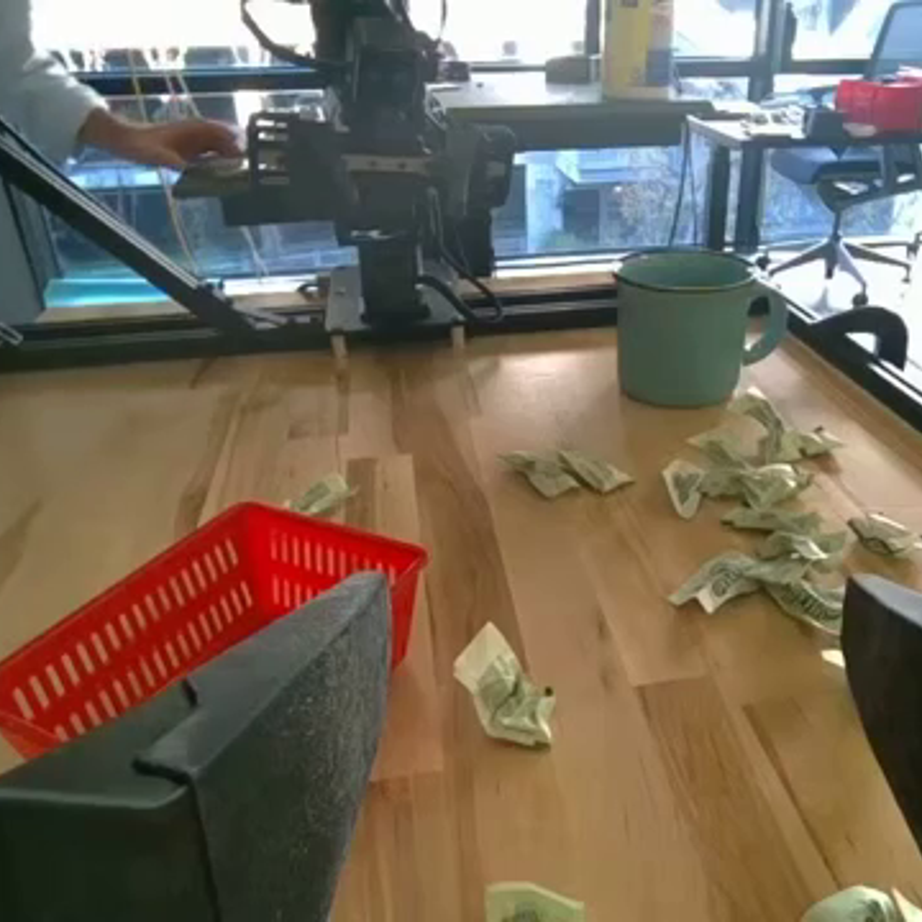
To get the basket seen at x=265, y=559 centred in the shot as soon as possible, should the camera turn right or left? left
If the arm reached for the image centre instead of the basket seen at x=265, y=559, which way would it be off from the basket seen at x=265, y=559, left or right? right
